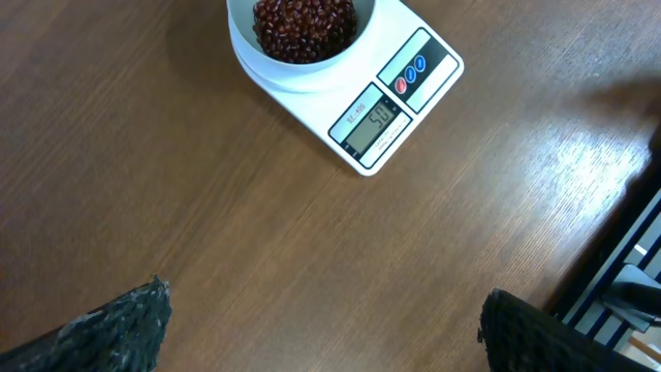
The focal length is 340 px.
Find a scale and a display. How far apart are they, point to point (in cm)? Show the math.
Scale: pixel (362, 101), depth ≈ 32.7 cm
Display: pixel (377, 119), depth ≈ 32.9 cm
Difference across the image ≈ 2.3 cm
Depth difference = 32.9 - 32.7 = 0.2 cm
Total distance = √(difference across the image² + depth difference²) = √(2.3² + 0.2²) = 2.3 cm
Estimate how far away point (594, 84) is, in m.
0.346
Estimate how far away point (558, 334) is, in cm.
6.8
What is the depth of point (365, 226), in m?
0.343
